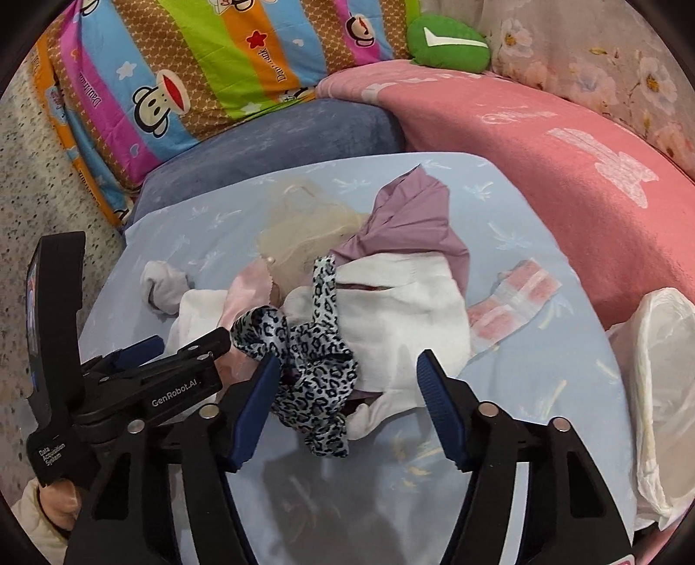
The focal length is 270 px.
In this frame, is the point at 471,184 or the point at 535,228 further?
the point at 471,184

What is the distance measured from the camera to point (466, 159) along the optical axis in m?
0.344

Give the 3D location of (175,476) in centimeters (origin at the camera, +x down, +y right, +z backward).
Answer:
(14.6, -13.8, -14.1)

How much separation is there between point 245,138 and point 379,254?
69.0cm

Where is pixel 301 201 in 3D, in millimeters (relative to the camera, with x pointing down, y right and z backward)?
(-75, -39, -211)

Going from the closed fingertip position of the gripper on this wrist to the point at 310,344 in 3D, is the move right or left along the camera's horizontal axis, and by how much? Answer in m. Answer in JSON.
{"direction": "left", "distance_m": 0.021}

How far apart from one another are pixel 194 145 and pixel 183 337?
81.3cm

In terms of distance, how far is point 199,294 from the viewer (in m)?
0.213

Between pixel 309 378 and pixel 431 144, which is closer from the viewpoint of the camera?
pixel 309 378

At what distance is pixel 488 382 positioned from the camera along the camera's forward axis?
0.158 metres

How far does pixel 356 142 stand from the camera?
59.3 centimetres

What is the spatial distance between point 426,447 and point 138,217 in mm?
688

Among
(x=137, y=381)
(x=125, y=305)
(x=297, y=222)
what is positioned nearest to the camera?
(x=137, y=381)

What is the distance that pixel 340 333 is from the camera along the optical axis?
0.147 metres

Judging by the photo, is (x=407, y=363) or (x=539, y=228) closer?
(x=407, y=363)

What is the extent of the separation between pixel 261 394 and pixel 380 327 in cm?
7.7

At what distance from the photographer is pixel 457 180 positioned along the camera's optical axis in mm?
307

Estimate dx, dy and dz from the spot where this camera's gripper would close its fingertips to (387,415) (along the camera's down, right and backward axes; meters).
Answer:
(0.033, 0.020, -0.010)

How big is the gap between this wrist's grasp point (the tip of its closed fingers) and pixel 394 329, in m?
0.032

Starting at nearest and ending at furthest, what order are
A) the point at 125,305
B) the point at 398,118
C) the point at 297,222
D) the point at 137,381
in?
the point at 137,381 < the point at 297,222 < the point at 125,305 < the point at 398,118

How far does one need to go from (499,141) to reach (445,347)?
1.255 ft

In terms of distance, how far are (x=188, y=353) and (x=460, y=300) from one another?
153mm

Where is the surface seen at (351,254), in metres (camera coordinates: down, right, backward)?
(-0.024, 0.001, -0.172)

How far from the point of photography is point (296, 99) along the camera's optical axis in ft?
2.548

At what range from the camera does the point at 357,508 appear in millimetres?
124

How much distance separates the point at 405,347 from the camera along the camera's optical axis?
0.464ft

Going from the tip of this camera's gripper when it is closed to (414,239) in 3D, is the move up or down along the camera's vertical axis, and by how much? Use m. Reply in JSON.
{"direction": "up", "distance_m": 0.067}
